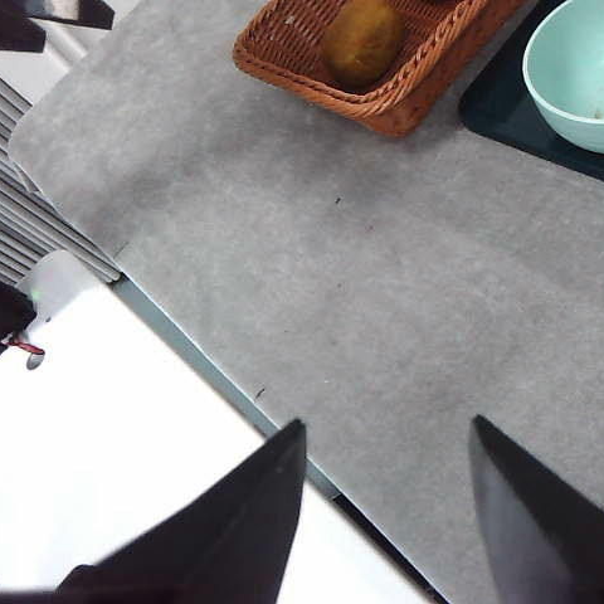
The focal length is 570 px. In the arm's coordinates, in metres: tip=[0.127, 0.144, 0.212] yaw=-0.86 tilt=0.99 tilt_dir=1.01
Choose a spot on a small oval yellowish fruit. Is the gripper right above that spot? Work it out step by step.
Small oval yellowish fruit: pixel (363, 40)
Where the gripper would land: (544, 559)
Error right in the image ≈ -0.076 m
Error up in the image ≈ 0.358 m
Image right, in the arm's axes = (cos(yaw), sin(yaw)) = (cos(-0.86), sin(-0.86)) = (0.652, -0.758)
Image up, in the arm's axes = (-sin(yaw), cos(yaw)) = (0.758, 0.652)
Move = error right · image right + error up · image up = -0.076 · (0.652, -0.758) + 0.358 · (0.758, 0.652) = (0.222, 0.291) m
New position = tip + move = (0.127, 0.144) + (0.222, 0.291) = (0.349, 0.435) m
Distance to move = √(0.222² + 0.291²) = 0.366 m
Lined up (within 0.02 m)? 0.366 ≥ 0.02, so no
